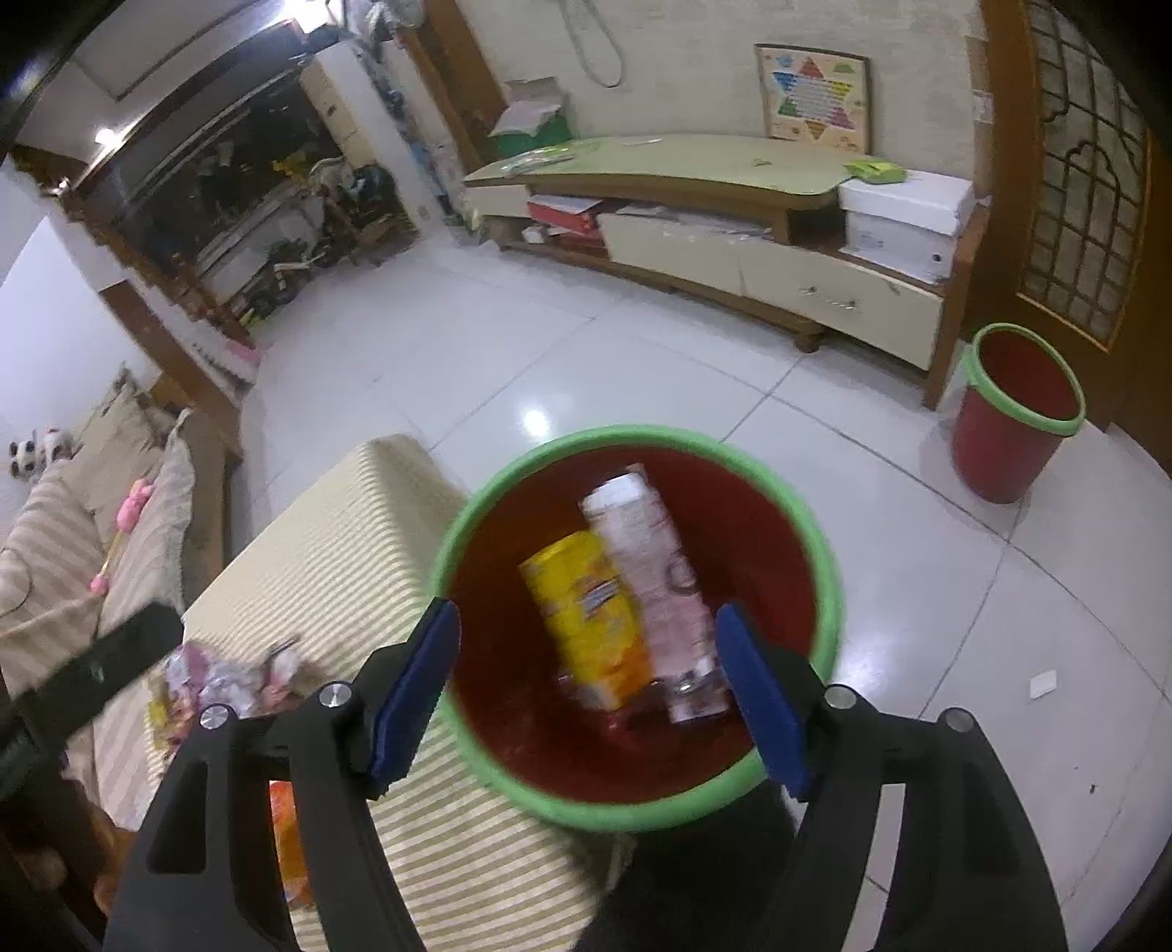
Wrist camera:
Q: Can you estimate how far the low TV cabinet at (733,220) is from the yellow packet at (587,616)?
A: 939 millimeters
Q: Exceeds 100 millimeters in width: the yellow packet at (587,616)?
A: No
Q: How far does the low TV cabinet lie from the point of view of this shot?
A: 844 millimeters
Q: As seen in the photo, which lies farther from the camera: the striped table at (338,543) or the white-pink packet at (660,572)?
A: The striped table
